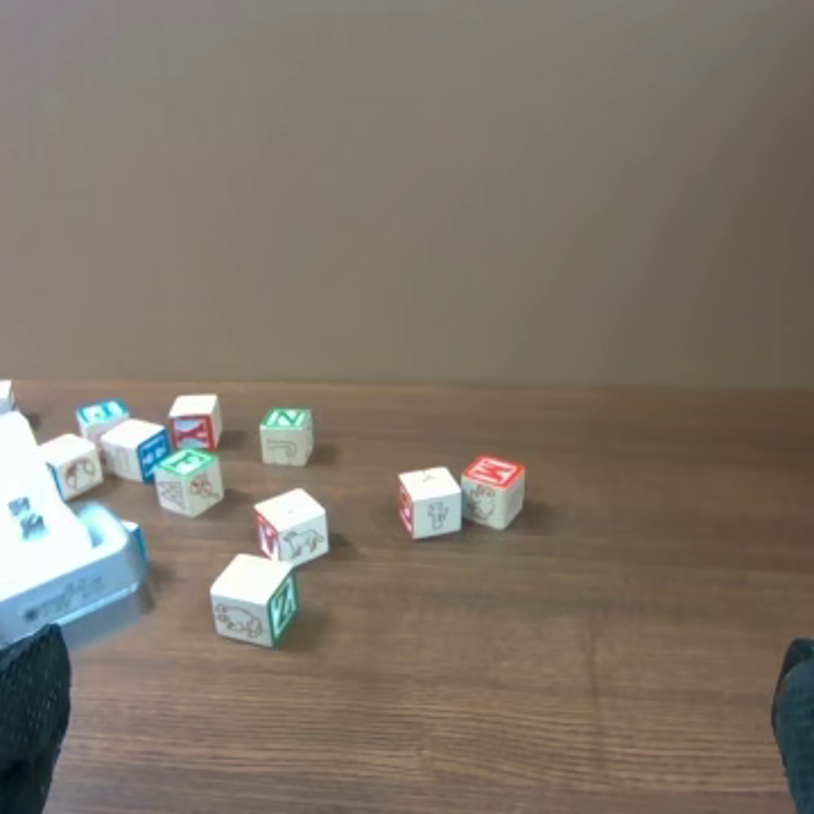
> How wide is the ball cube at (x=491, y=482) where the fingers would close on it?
A gripper closing on the ball cube at (x=491, y=482) needs an opening of about 4 cm.
